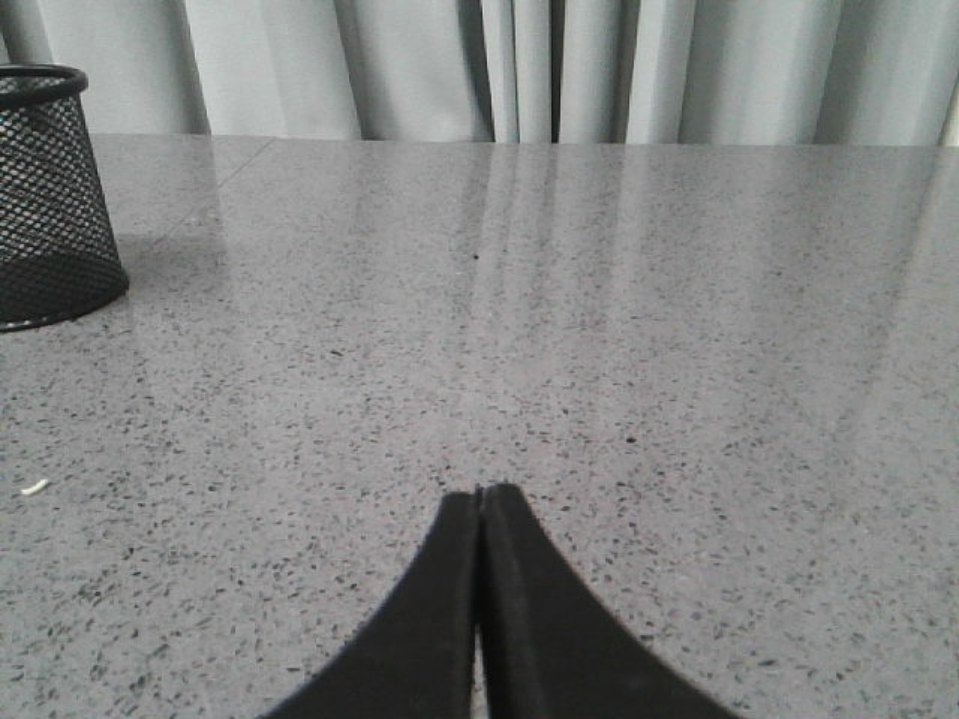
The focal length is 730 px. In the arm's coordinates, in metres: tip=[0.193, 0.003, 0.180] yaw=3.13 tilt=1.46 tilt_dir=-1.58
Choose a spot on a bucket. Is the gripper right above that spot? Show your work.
Bucket: pixel (53, 195)
Where the gripper would land: below the picture
Offset right in the picture ≈ -0.175 m
Offset up in the picture ≈ 0.214 m
Picture right, in the arm's axes = (cos(yaw), sin(yaw)) = (cos(3.13), sin(3.13)) = (-1.000, 0.012)
Picture up, in the arm's axes = (-sin(yaw), cos(yaw)) = (-0.012, -1.000)
Move = offset right × picture right + offset up × picture up = -0.175 × (-1.000, 0.012) + 0.214 × (-0.012, -1.000) = (0.172, -0.216) m
New position = tip + move = (0.193, 0.003) + (0.172, -0.216) = (0.365, -0.213) m
Distance to move = √(0.172² + (-0.216)²) = 0.276 m
Lined up (within 0.02 m)? 0.276 ≥ 0.02, so no
